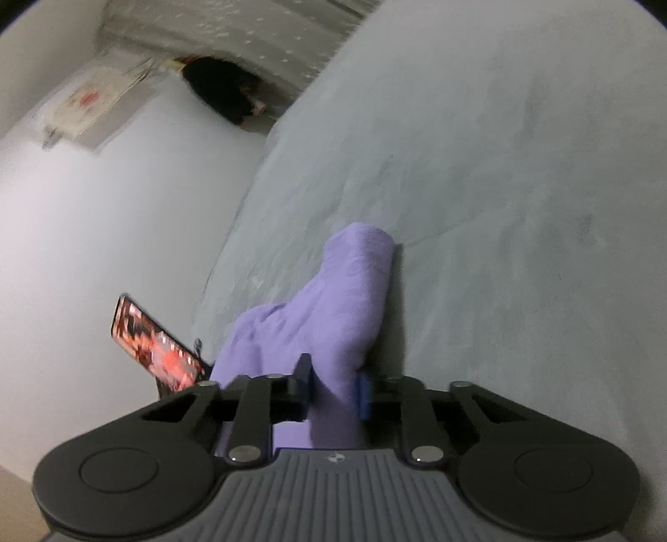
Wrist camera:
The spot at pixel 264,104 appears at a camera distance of 229.5 cm.
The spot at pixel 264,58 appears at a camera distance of 202.7 cm.
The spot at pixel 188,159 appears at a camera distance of 204.1 cm.
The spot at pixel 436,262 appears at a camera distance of 13.5 cm.
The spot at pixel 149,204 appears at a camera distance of 176.3 cm.
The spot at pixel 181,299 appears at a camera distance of 171.8 cm.
